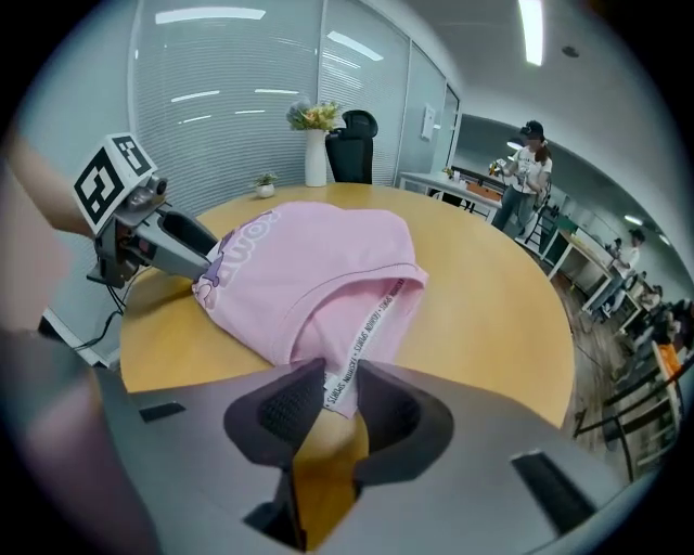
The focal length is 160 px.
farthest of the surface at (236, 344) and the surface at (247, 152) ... the surface at (247, 152)
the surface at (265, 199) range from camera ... 0.477 meters
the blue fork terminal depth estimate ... no blue fork terminal visible
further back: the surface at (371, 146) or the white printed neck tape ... the surface at (371, 146)
